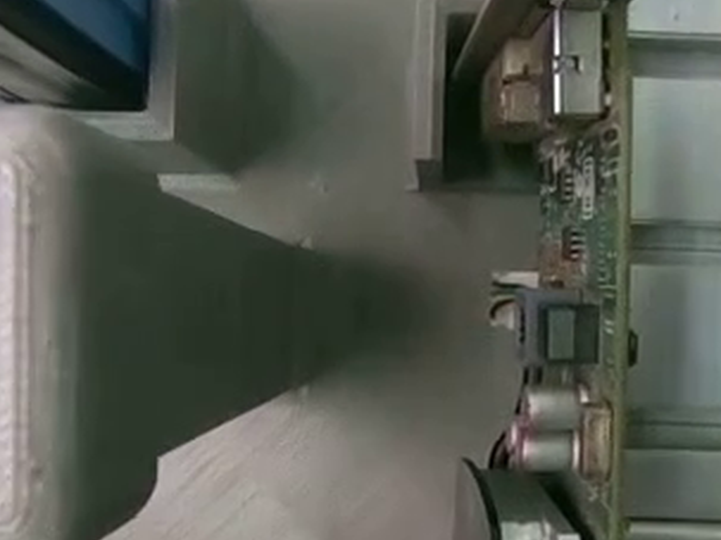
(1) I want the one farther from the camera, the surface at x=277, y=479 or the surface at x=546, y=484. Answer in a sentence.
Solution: From the camera's viewpoint, the farther of the surface at x=277, y=479 and the surface at x=546, y=484 is the surface at x=277, y=479.
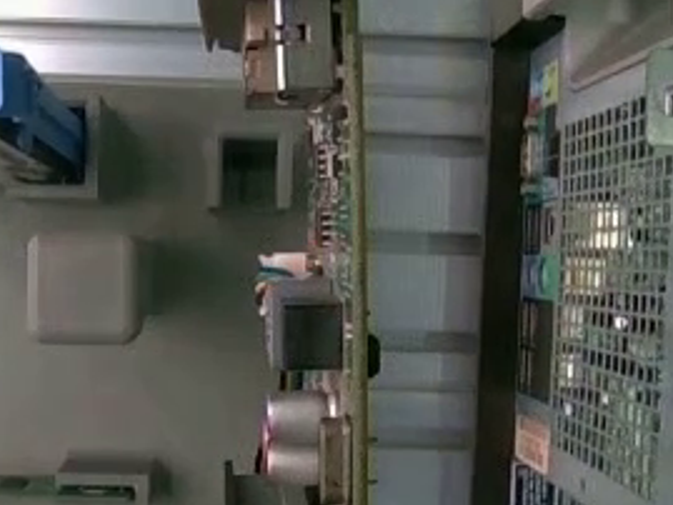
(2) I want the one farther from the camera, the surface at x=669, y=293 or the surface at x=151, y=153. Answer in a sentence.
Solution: From the camera's viewpoint, the farther of the surface at x=669, y=293 and the surface at x=151, y=153 is the surface at x=151, y=153.
